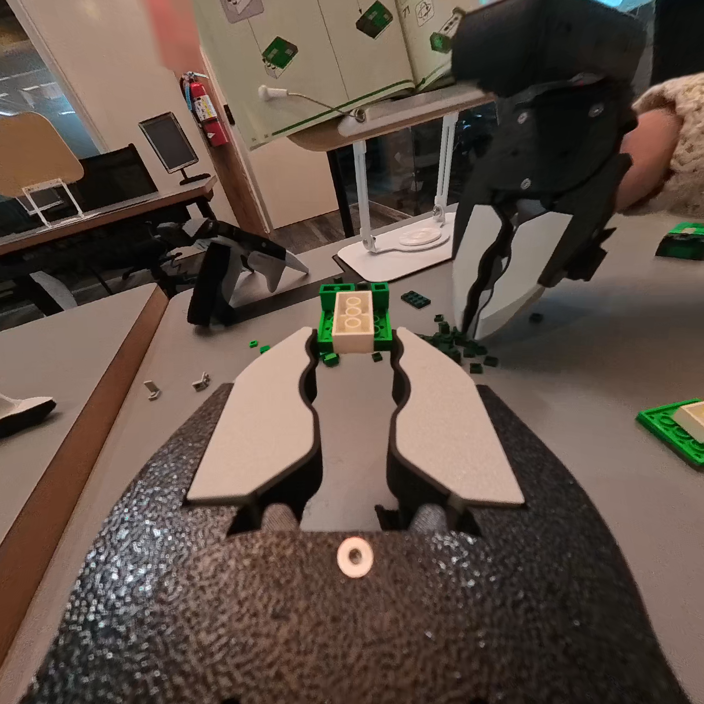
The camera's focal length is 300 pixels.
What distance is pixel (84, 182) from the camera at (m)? approximately 1.978 m
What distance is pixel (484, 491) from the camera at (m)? approximately 0.064 m
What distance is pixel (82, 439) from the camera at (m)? approximately 0.229 m
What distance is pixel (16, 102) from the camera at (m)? approximately 2.538 m
